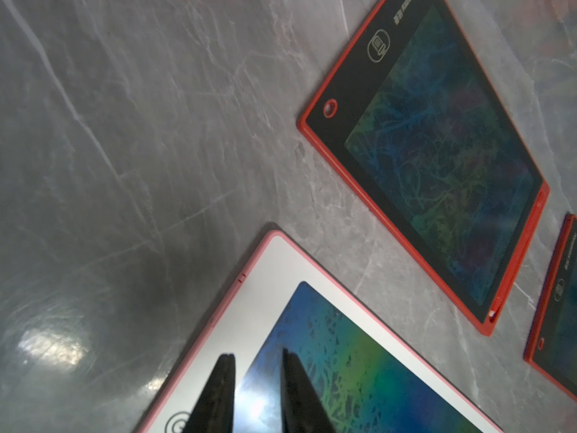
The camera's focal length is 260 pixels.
(1) The printed circular button symbol @ (176, 417) is on the left or the right of the end effector?
Solution: Left
(2) Where is the red tablet @ (405, 120) vertically relative to where my hand is pointing, in the wrist camera image?
Solution: Up: 0.067 m
(3) Which way is the red tablet @ (405, 120), left or right of the gripper jaws?
Solution: Right
(4) find the forward offset of the red tablet @ (405, 120) from the fingertips along the gripper's axis
Solution: 0.114 m
